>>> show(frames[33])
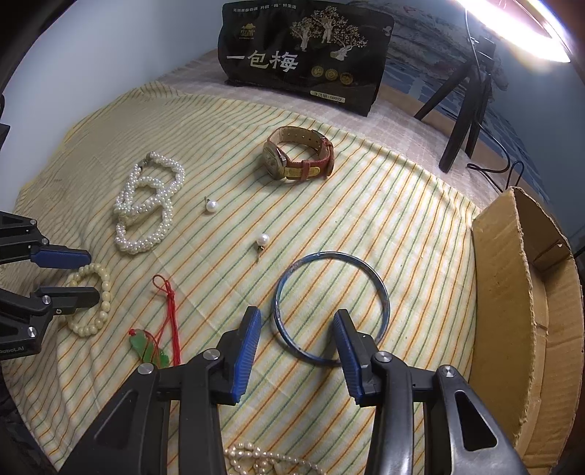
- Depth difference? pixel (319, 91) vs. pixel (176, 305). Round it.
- 0.12 meters.
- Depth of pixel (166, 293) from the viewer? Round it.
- 0.12 meters.
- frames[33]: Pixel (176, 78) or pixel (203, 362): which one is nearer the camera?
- Pixel (203, 362).
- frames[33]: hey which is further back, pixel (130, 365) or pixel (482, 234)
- Pixel (482, 234).
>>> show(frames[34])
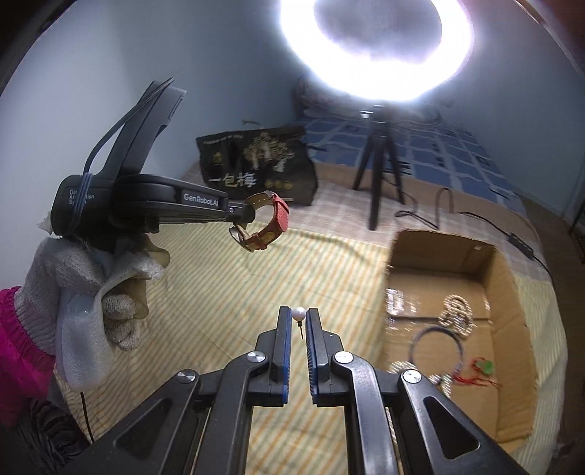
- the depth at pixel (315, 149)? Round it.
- 0.64 meters.
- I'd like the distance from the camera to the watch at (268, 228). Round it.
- 0.19 meters.
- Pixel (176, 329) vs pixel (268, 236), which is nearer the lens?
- Pixel (268, 236).
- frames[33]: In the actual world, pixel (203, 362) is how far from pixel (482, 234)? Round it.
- 0.22 meters.
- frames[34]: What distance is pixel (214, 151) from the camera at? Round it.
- 0.40 meters.
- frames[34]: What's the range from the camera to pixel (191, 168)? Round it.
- 0.61 meters.
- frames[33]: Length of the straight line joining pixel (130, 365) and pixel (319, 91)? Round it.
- 0.34 meters.
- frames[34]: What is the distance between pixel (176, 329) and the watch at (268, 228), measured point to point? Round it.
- 0.19 meters.
